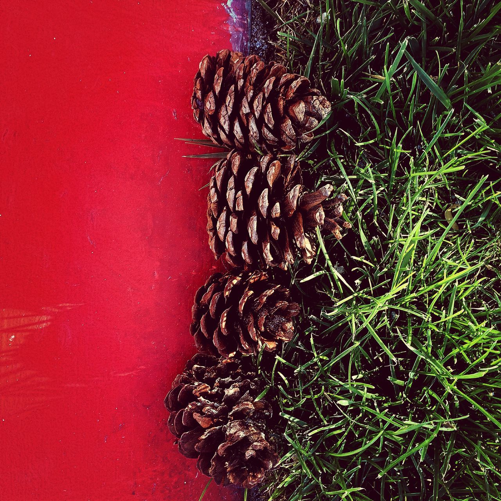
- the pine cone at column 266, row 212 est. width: 5.7 cm.
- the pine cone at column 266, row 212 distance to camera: 29.5 cm.
